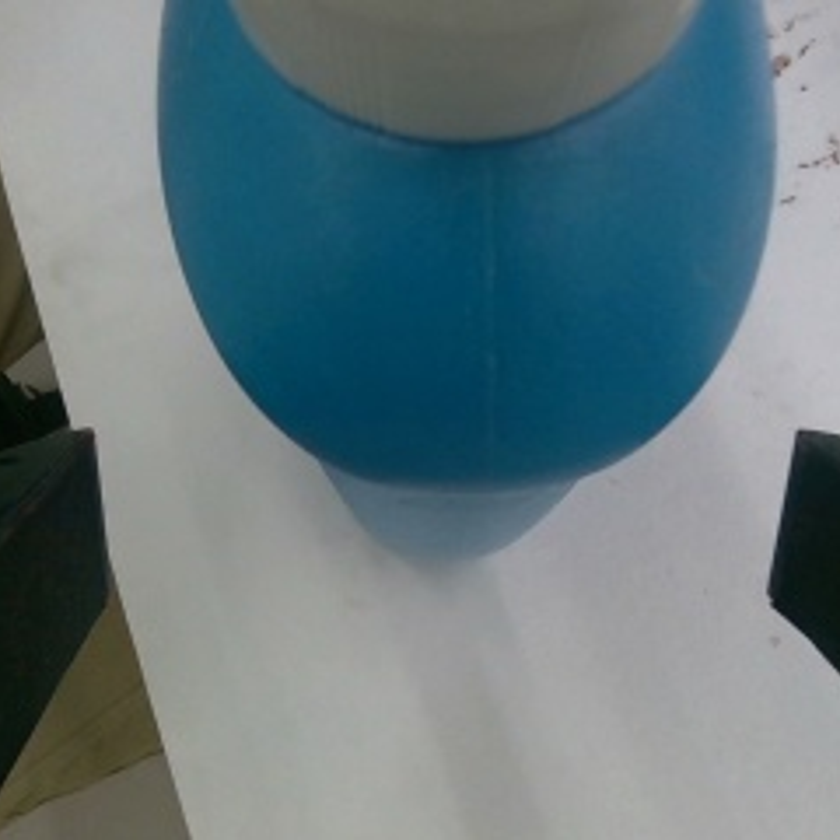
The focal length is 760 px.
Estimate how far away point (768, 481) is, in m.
0.211
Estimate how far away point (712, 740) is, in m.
0.199
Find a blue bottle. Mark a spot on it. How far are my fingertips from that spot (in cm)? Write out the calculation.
Where the fingertips would meet: at (426, 463), depth ≈ 11.2 cm
Blue bottle: at (467, 267), depth ≈ 5.1 cm
Forward = object depth - fingertip depth = 5.1 - 11.2 = -6.1 cm
Right of the fingertips ≈ -0.2 cm
Down from the fingertips ≈ -1.7 cm
Straight-line distance = sqrt(forward^2 + right^2 + down^2) = sqrt((-6.1)^2 + (-0.2)^2 + (-1.7)^2) = 6.3 cm
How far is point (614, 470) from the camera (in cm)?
21.5
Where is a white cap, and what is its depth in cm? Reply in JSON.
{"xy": [442, 68], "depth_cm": 4.0}
